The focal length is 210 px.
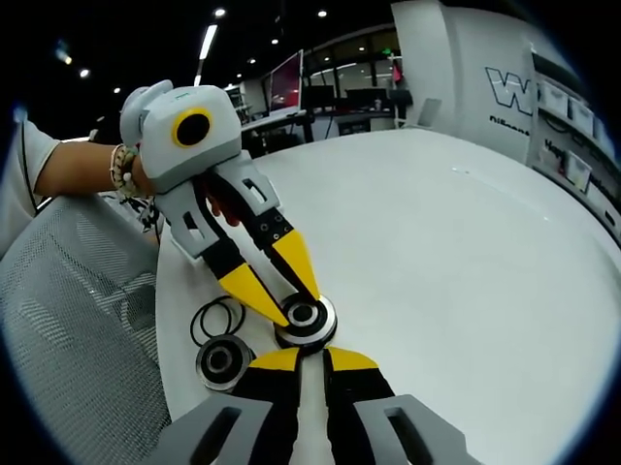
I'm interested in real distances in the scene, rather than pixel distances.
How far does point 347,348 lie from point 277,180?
1.043 ft

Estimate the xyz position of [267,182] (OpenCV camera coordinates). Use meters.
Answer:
(-0.034, -0.047, 0.145)

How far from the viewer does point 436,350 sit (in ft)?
0.355

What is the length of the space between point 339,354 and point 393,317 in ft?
0.202

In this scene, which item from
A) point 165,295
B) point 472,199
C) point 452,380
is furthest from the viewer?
point 472,199

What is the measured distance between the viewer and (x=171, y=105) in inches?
3.14

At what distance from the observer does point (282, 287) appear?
172 millimetres

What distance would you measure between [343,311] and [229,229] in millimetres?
189

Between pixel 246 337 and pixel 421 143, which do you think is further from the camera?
pixel 421 143

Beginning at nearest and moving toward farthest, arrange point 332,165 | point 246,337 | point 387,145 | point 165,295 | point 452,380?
1. point 452,380
2. point 246,337
3. point 165,295
4. point 332,165
5. point 387,145

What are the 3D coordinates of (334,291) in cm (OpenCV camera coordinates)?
(1.7, 3.7, 16.2)

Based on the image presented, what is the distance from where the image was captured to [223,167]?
5.42 inches

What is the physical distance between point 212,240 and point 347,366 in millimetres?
106

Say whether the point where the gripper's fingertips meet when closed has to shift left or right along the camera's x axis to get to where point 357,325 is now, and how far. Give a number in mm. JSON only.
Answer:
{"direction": "right", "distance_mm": 27}

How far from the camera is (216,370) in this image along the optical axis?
0.331 ft

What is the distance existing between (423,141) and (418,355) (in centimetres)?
63.8

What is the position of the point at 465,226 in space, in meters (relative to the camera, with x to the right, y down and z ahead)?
(0.184, -0.023, 0.199)

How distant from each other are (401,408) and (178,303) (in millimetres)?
205

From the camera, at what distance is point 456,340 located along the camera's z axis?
10.9cm

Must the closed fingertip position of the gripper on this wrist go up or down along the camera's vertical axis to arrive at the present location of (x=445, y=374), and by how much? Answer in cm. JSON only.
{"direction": "down", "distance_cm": 2.2}

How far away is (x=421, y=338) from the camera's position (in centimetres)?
11.8

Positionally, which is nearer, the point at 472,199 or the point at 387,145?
the point at 472,199

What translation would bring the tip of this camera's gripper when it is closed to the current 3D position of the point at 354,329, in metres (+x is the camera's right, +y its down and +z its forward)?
(0.025, -0.002, 0.008)

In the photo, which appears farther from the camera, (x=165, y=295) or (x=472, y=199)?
(x=472, y=199)

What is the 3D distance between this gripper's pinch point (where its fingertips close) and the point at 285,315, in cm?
2.8

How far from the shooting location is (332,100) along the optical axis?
2.071 metres

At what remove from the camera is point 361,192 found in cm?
28.6
